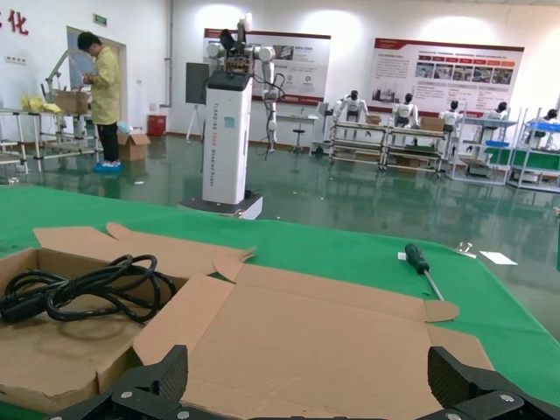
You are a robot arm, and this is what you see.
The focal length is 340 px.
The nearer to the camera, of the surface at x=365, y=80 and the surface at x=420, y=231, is the surface at x=420, y=231.
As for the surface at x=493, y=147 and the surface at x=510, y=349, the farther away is the surface at x=493, y=147.
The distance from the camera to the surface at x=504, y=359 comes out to 0.43 m.
